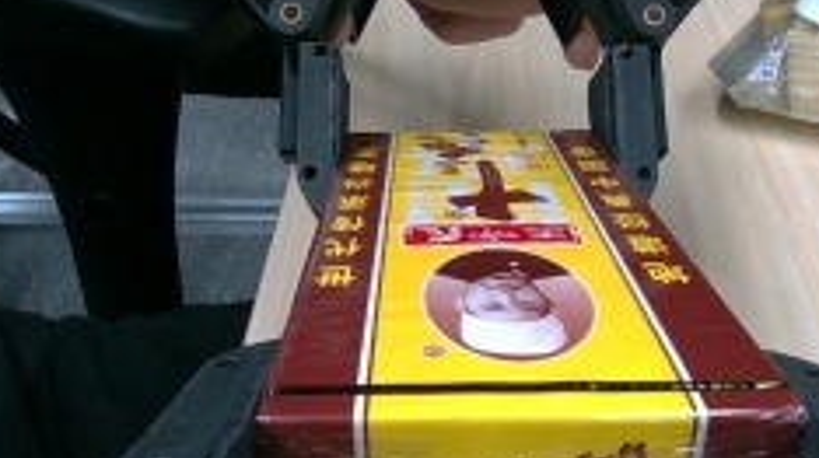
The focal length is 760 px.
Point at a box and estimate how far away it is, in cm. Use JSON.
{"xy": [533, 414], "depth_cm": 7.5}
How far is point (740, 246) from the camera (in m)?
0.269
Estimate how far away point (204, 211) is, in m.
1.301
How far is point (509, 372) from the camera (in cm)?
8.2
